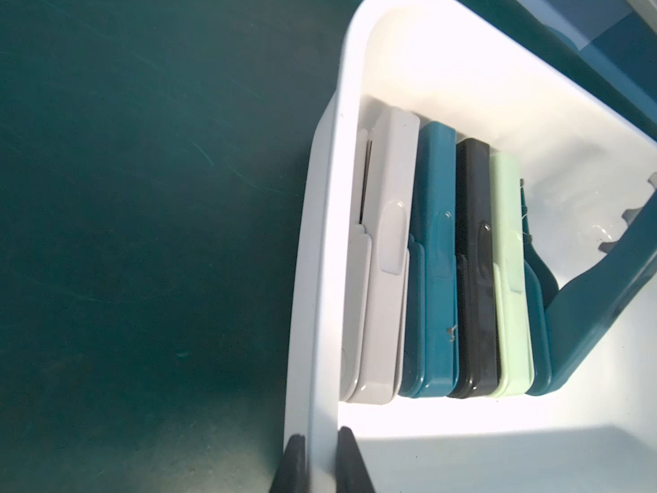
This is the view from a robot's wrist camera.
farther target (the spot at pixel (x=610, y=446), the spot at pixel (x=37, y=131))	The spot at pixel (x=610, y=446)
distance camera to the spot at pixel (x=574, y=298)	0.171 m
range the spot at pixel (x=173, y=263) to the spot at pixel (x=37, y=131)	0.074 m
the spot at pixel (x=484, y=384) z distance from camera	0.152 m
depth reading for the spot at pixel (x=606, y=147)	0.194 m
